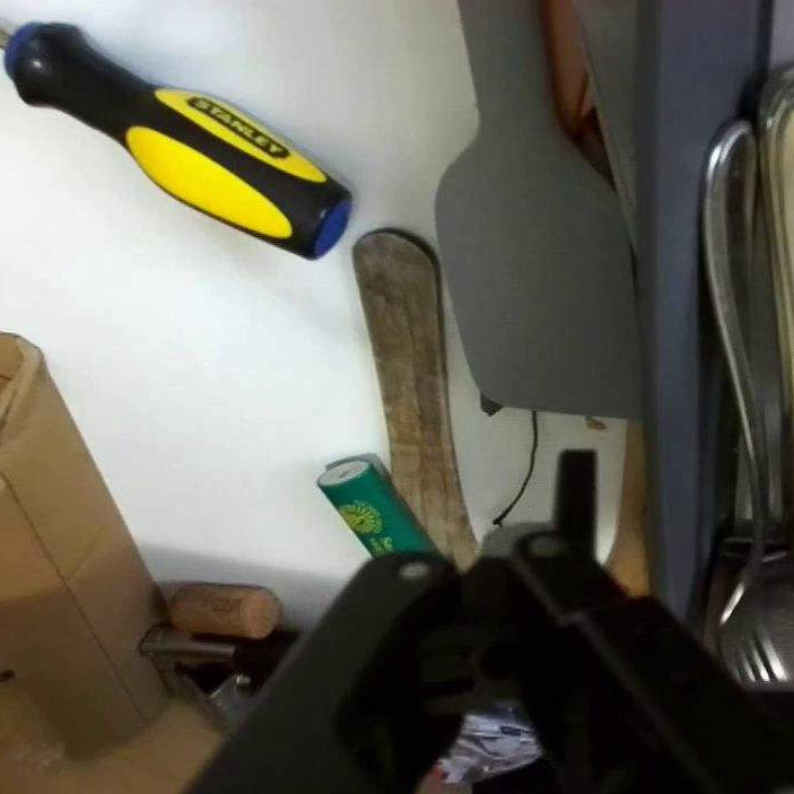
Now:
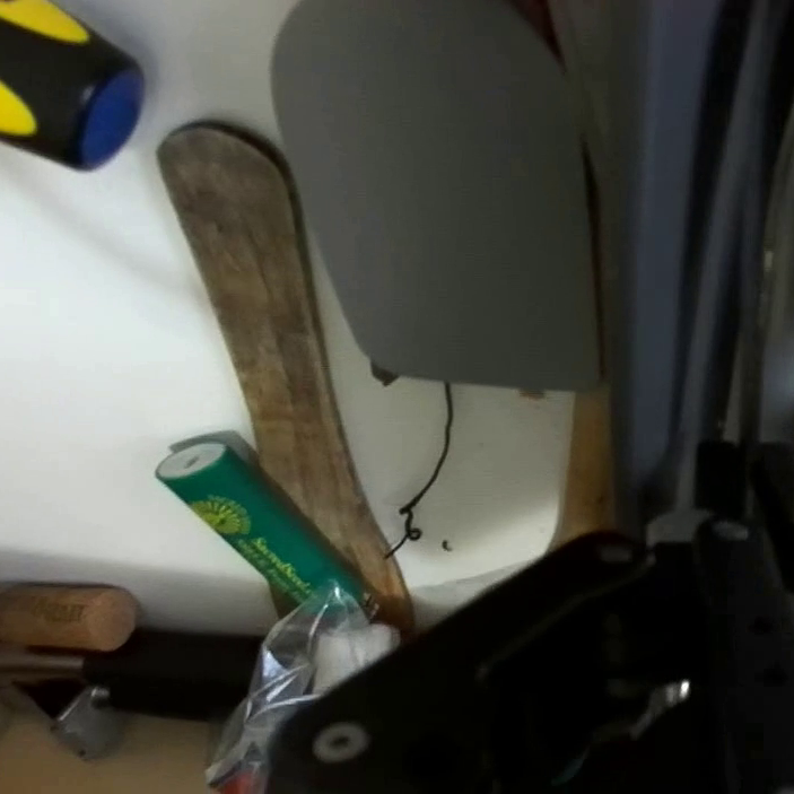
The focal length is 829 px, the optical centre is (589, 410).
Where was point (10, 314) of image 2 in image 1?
[231, 361]
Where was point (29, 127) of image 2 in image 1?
[287, 233]
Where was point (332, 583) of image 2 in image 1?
hidden
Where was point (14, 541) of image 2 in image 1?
[195, 545]
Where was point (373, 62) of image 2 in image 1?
[499, 193]
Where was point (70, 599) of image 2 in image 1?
[232, 594]
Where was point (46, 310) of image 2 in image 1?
[257, 357]
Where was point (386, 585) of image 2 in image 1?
hidden
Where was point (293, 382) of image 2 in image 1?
[423, 413]
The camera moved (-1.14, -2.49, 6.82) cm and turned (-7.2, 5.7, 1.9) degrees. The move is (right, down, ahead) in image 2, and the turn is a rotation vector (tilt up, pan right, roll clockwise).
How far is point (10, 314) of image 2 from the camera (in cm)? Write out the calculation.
Match in image 1: (231, 361)
Lens distortion: small
Without the rotation = (231, 361) rotated by (7.2, -5.7, -1.9) degrees = (119, 264)
Shift in x = 119 - 10 = 109 px
Pixels from centre = 119 - 589 = -470 px
Depth = (focal length · move right - pixels from centre · move ahead) / shift = (829 · (-1.14) - (-470) · 6.82) / 109 = (-945.06 - (-3205.4)) / 109 = 2260.34 / 109 = 20.7 cm
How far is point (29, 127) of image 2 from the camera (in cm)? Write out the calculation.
Match in image 1: (287, 233)
Lens distortion: small
Without the rotation = (287, 233) rotated by (7.2, -5.7, -1.9) degrees = (168, 122)
Shift in x = 168 - 29 = 139 px
Pixels from centre = 168 - 589 = -421 px
Depth = (focal length · move right - pixels from centre · move ahead) / shift = (829 · (-1.14) - (-421) · 6.82) / 139 = (-945.06 - (-2871.22)) / 139 = 1926.16 / 139 = 13.9 cm
